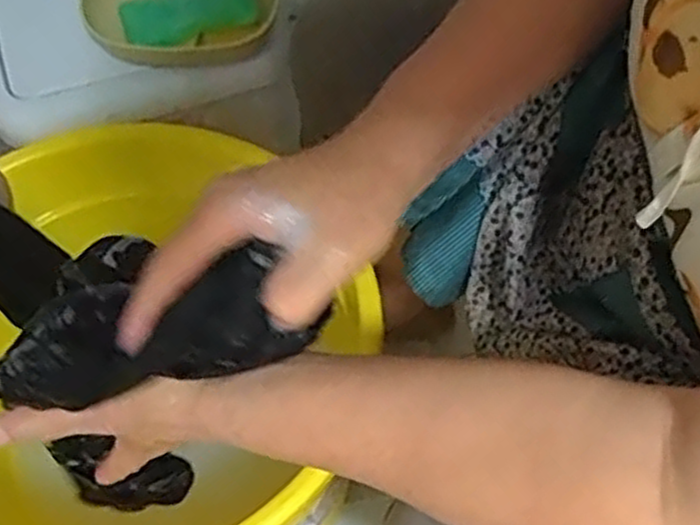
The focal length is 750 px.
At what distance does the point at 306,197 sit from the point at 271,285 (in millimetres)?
39

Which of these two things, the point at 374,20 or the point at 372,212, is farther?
the point at 374,20

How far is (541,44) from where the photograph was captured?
375 mm

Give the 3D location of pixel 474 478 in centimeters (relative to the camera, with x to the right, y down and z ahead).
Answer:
(5.1, 8.8, 29.4)

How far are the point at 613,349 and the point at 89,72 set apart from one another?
0.47 m

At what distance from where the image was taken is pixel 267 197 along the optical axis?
12.68 inches

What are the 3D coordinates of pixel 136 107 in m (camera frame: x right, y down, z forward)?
(-0.169, -0.119, 0.656)

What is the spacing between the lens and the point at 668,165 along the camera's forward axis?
0.32 meters

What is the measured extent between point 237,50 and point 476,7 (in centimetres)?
31.0

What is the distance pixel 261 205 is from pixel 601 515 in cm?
18.3

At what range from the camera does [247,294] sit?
316 mm

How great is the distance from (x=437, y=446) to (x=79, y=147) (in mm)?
460

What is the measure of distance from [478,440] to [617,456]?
0.06 metres

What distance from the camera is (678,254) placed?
32.4cm

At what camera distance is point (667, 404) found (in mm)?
284

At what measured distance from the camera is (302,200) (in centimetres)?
31.8

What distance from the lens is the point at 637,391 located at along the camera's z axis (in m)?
0.30

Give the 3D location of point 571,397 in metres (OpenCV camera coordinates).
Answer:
(0.092, 0.056, 0.300)

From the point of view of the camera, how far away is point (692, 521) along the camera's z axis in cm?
24.8
